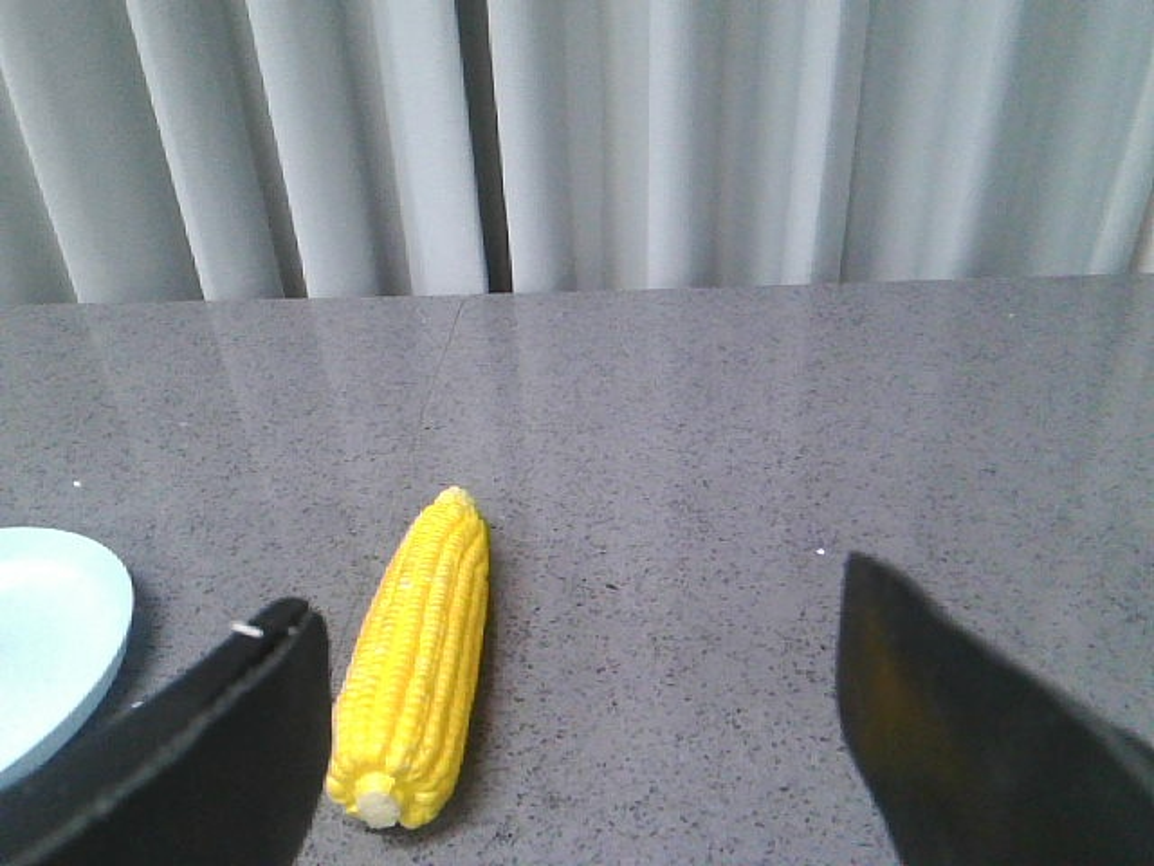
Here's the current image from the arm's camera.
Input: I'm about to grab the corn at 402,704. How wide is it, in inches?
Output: Around 1.9 inches, I'd say.
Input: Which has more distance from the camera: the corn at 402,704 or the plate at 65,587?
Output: Looks like the plate.
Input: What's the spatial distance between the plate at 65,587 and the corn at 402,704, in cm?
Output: I'd say 22.4 centimeters.
